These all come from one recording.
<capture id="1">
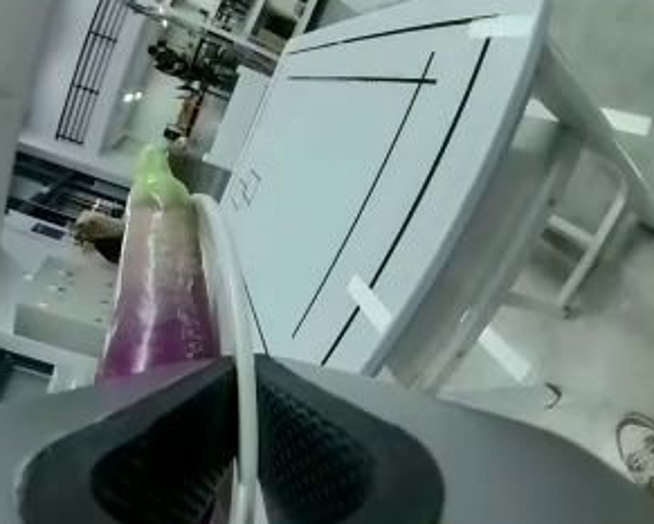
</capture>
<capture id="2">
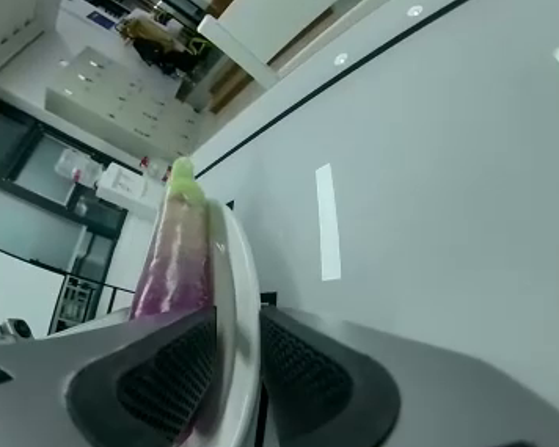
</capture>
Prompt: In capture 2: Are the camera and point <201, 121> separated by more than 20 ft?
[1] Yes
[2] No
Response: [2] No

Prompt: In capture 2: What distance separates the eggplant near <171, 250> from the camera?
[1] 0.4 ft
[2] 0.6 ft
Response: [1] 0.4 ft

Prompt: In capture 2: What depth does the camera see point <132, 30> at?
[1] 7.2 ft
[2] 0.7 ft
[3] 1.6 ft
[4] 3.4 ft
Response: [1] 7.2 ft

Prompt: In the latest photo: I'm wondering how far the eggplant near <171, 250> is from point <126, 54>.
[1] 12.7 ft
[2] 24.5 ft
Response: [1] 12.7 ft

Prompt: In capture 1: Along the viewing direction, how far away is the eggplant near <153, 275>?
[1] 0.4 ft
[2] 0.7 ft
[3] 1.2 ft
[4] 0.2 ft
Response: [1] 0.4 ft

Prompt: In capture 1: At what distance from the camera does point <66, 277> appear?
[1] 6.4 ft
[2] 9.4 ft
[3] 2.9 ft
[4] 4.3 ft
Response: [2] 9.4 ft

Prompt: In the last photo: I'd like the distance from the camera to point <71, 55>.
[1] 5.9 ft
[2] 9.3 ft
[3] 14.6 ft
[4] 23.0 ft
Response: [1] 5.9 ft

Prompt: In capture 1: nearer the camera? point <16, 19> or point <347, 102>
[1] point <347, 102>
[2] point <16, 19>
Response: [1] point <347, 102>

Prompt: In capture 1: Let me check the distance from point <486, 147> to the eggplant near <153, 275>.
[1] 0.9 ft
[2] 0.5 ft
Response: [1] 0.9 ft

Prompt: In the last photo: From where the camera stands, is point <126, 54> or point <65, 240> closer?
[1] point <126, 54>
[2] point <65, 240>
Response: [2] point <65, 240>

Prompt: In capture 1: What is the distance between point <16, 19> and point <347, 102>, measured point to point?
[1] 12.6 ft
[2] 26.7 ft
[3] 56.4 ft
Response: [1] 12.6 ft

